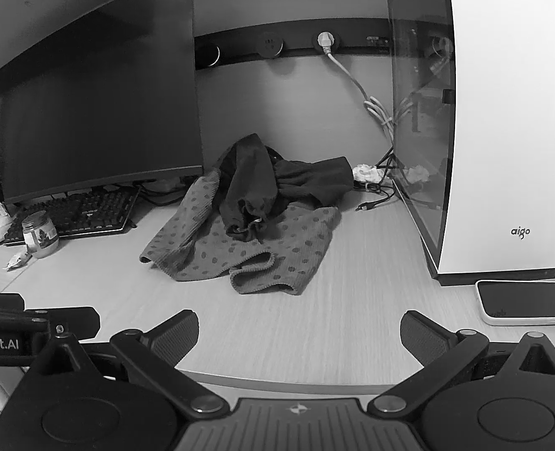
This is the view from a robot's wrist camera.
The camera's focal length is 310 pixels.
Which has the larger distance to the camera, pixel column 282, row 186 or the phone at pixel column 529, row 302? Pixel column 282, row 186, I'd say.
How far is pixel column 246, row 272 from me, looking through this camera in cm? I'd estimate 37.9 cm.
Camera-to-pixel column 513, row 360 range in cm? About 5.9 cm.
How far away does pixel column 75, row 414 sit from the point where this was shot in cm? 4.4 cm or so.
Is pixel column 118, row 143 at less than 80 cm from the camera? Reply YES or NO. YES.
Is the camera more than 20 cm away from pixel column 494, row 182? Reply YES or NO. YES.
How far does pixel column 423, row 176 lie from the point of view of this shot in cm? Roughly 37.6 cm.
